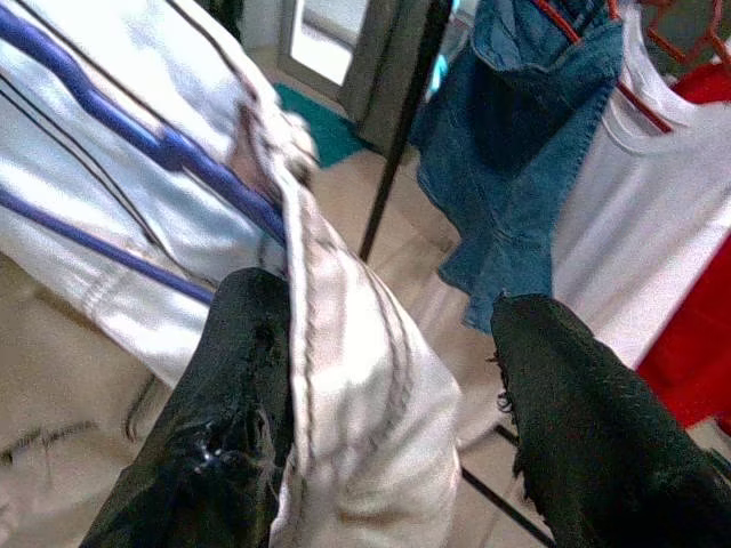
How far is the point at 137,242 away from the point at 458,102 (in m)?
0.535

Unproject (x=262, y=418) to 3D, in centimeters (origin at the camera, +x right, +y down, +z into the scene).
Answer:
(-1.4, 2.1, 6.4)

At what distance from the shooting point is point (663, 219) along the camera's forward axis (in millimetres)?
411

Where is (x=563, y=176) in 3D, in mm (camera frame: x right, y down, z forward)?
(208, -95, 476)

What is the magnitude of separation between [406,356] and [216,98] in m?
0.076

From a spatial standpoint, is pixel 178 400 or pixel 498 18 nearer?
pixel 178 400

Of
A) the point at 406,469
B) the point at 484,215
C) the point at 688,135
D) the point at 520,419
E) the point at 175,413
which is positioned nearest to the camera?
the point at 175,413

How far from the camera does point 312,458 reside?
0.079 metres

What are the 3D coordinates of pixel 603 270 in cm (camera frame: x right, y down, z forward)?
(24.2, 0.2, 46.2)

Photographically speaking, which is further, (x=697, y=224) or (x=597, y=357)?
(x=697, y=224)

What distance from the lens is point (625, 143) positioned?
0.454 metres

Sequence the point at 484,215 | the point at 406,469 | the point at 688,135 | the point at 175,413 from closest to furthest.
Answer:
1. the point at 175,413
2. the point at 406,469
3. the point at 688,135
4. the point at 484,215

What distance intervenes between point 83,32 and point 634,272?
462 mm

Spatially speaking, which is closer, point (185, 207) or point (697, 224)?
point (185, 207)

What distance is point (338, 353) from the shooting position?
0.291ft

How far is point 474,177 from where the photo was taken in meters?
0.572

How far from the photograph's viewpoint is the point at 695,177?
0.390 metres

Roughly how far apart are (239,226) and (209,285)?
0.025 metres

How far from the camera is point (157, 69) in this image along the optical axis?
0.333 feet

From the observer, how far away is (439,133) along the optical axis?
63.0 centimetres

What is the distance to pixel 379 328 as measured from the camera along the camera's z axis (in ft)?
0.356

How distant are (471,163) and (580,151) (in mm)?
139

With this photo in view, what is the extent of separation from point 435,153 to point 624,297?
1.030 ft
